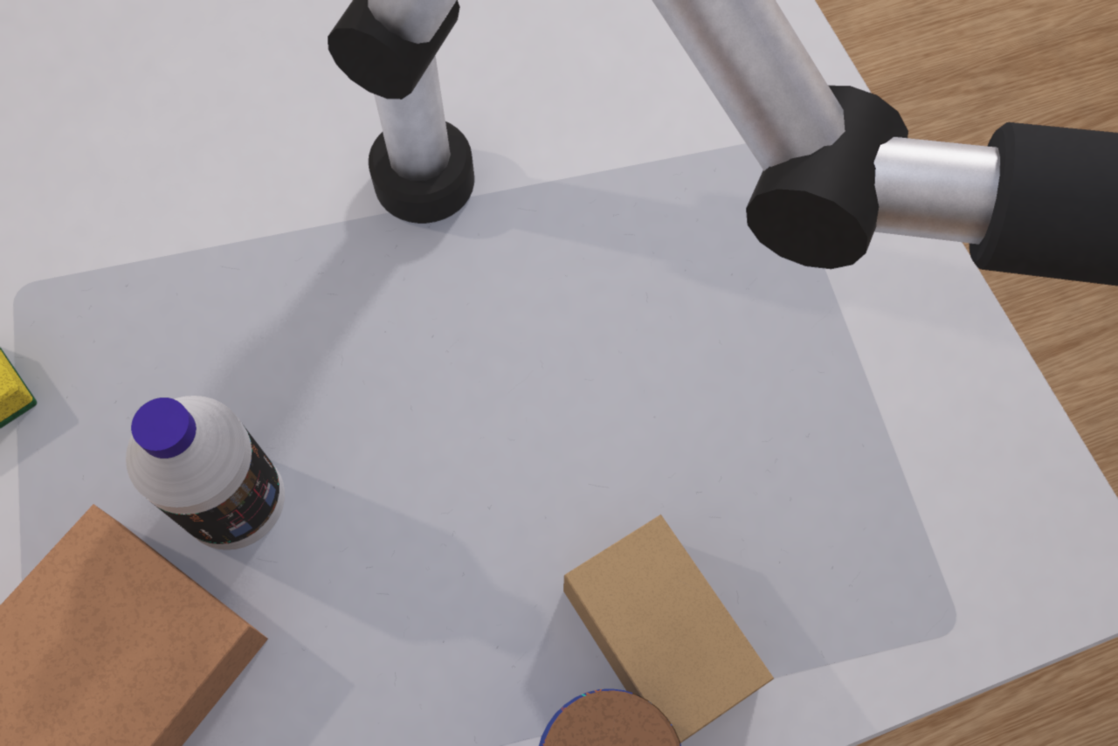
**Which is the closer of the two, the point at (1097, 155) or the point at (123, 556)?
[A] the point at (1097, 155)
[B] the point at (123, 556)**
[A]

**Report the depth value at the bottle at pixel (204, 471).
[A] 57 cm
[B] 99 cm**
[A]

**Please verify whether the lens is less than 100 cm from the box at pixel (665, 628).
[A] No
[B] Yes**
[B]

**What's the z-distance of the point at (336, 34) from the camera?
[A] 60 cm
[B] 33 cm**
[A]

**Which is nearer in depth, the point at (401, 134) or the point at (369, 25)?
[A] the point at (401, 134)
[B] the point at (369, 25)**
[B]

**Distance from camera to the point at (1052, 574): does it exceed 51 cm?
[A] Yes
[B] No**
[A]

**What's the depth of the point at (825, 238) in this frame?
[A] 22 cm
[B] 47 cm**
[B]

**Judging from the image, how far is the bottle at pixel (204, 471) from the point at (825, 238)?
[A] 18 cm
[B] 35 cm**
[B]

